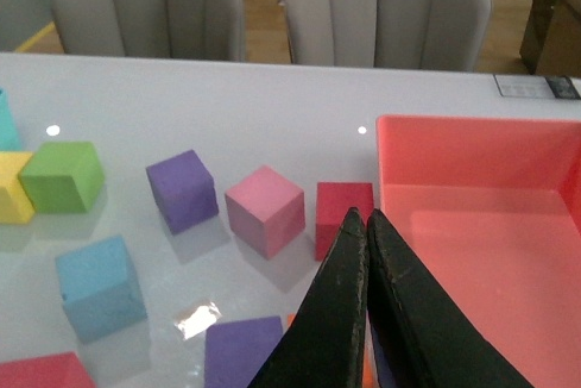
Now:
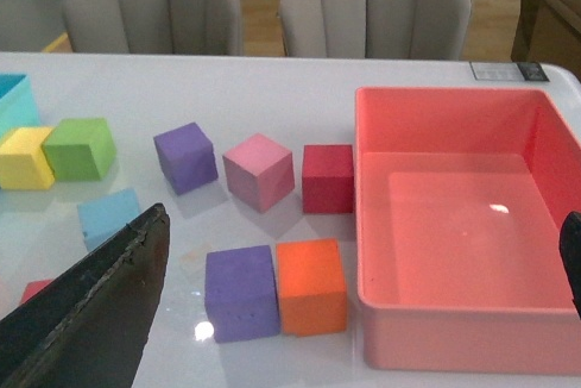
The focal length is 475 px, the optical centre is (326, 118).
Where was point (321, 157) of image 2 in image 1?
[337, 197]
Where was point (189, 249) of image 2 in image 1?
[185, 304]
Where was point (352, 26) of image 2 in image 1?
[362, 26]
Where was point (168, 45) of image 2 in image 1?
[164, 42]
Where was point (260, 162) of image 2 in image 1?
[268, 204]
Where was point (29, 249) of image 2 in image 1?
[1, 302]
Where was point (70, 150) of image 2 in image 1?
[51, 181]
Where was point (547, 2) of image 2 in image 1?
[565, 0]
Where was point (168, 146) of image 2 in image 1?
[162, 180]
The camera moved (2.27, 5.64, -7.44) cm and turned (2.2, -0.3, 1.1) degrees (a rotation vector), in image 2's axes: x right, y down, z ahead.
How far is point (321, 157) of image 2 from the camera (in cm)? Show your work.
Same point in image 1: (337, 197)
Lens distortion: small
Without the rotation = (337, 197) rotated by (-2.2, 0.3, -1.1) degrees = (341, 216)
Shift in y = 216 - 157 = 59 px
Pixels from centre = 216 - 118 = 98 px
Depth = (focal length * move down - pixels from centre * move ahead) / shift = (475 * 5.64 - 98 * (-7.44)) / 59 = (2679 - (-729.12)) / 59 = 3408.12 / 59 = 57.8 cm
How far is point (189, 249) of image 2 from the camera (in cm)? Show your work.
Same point in image 1: (185, 304)
Lens distortion: small
Without the rotation = (185, 304) rotated by (-2.2, 0.3, -1.1) degrees = (189, 328)
Shift in y = 328 - 249 = 79 px
Pixels from centre = 328 - 118 = 210 px
Depth = (focal length * move down - pixels from centre * move ahead) / shift = (475 * 5.64 - 210 * (-7.44)) / 79 = (2679 - (-1562.4)) / 79 = 4241.4 / 79 = 53.7 cm
